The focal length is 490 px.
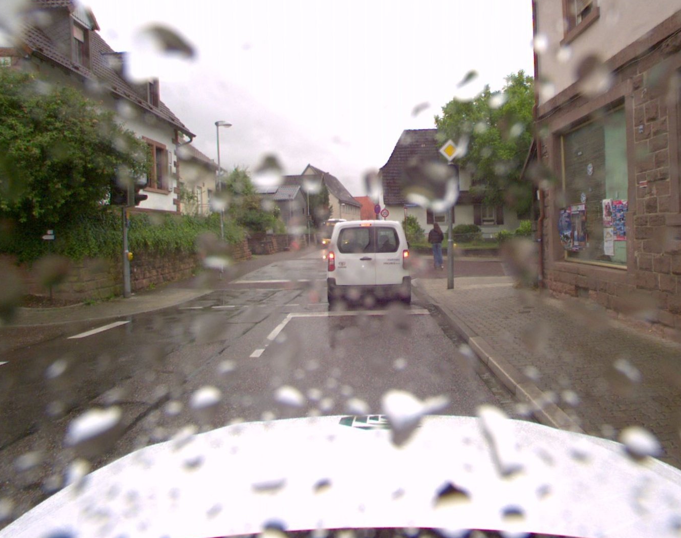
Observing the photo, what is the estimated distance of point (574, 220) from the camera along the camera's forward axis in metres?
8.66

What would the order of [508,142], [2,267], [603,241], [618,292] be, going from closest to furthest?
[618,292]
[603,241]
[2,267]
[508,142]

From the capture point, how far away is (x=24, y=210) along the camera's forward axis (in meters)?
10.2

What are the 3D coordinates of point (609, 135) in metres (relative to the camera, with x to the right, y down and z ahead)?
(4.19, -2.04, 7.23)

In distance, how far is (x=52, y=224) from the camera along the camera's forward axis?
11.6 m

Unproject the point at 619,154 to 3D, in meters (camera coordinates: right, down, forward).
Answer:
(4.19, -1.69, 6.99)

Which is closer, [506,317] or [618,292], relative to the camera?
[618,292]

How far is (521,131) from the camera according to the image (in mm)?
27298

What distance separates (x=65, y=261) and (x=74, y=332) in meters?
1.61

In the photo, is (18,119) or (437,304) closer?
(437,304)

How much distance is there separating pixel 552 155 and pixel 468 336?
14.6 ft

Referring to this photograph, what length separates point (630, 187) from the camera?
6.39m

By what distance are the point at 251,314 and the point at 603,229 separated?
637 cm

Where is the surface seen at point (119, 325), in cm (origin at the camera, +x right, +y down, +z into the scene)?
(-567, 140, 1333)

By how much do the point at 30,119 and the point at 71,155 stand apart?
4.61ft

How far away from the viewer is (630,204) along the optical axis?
638cm

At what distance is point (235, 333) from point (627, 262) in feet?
18.9

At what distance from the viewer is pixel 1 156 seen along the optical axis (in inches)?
378

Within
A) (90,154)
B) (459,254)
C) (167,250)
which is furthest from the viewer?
(459,254)

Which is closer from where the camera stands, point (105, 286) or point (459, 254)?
point (105, 286)

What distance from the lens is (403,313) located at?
32.6 ft

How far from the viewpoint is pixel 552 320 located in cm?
715

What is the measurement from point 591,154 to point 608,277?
7.07 feet
